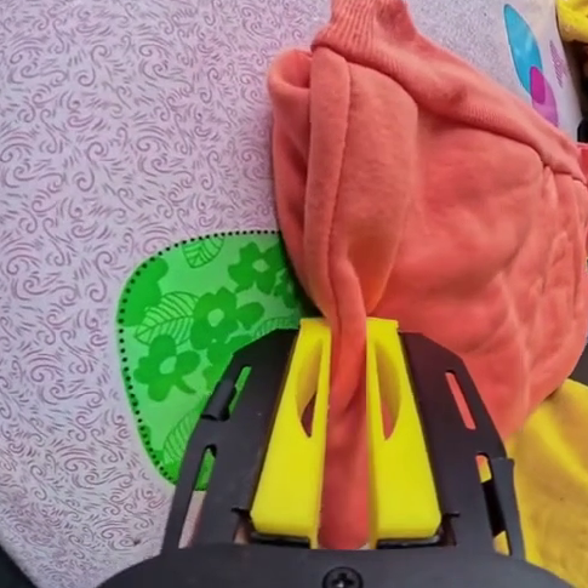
> camera to the point at 250,438 distance pls
0.077 m
> Estimate how far from the lens the point at 177,273 is.
0.137 m
> Which is the more distant of the point at 75,426 and the point at 543,76?
The point at 543,76
